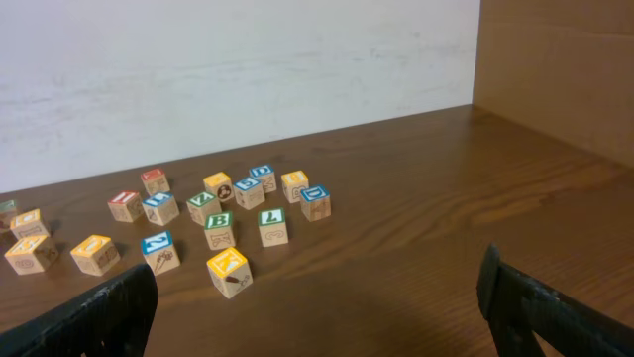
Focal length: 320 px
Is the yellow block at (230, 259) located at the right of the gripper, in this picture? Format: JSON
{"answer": false}
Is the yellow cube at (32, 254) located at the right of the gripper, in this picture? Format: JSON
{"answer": false}
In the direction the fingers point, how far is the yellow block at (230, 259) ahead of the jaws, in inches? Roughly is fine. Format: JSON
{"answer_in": 7}
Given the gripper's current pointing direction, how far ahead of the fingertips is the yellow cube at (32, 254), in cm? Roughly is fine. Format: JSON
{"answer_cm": 21}
